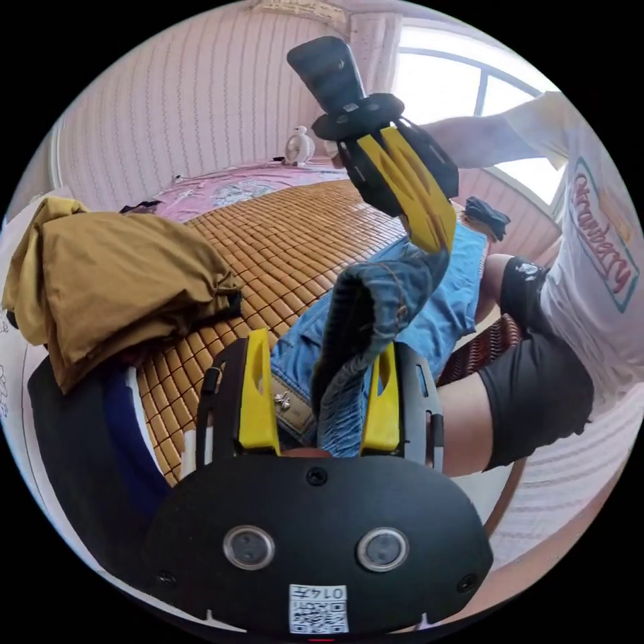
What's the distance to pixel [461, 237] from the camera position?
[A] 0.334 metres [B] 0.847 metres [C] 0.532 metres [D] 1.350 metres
[C] 0.532 metres
